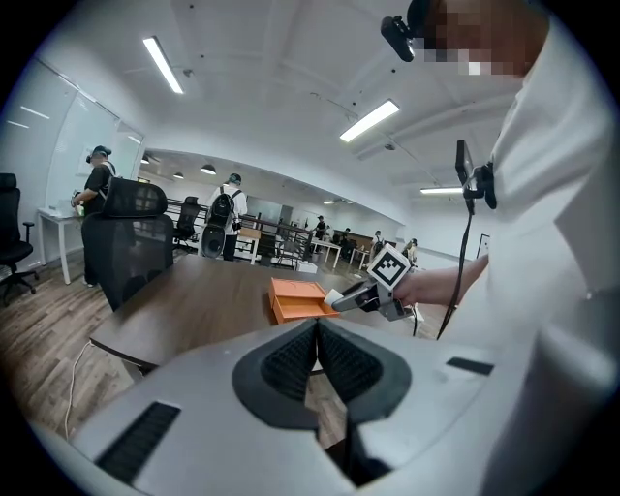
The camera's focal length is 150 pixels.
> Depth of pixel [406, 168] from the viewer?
about 10.8 ft
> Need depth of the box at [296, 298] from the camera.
about 2.0 ft
